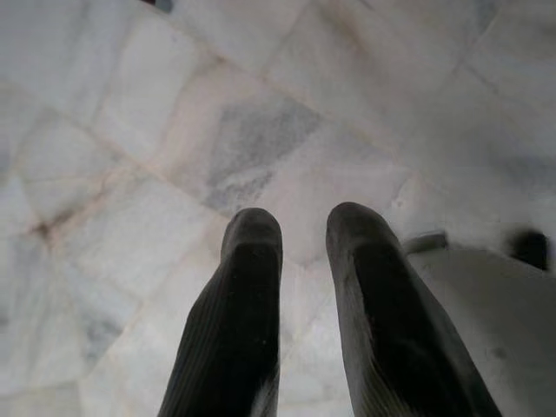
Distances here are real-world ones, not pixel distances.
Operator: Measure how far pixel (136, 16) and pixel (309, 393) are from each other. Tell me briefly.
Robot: Just about 30.3 in.
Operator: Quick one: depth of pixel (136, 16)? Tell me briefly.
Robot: Its depth is about 26.3 in.
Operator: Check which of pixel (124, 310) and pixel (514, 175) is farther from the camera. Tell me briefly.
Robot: The more distant is pixel (124, 310).
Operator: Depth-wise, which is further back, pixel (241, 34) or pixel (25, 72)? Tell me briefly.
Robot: Pixel (25, 72) is further.
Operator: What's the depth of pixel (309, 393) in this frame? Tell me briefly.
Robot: About 25.3 in.
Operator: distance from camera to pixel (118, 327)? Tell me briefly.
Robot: Close to 27.5 in.
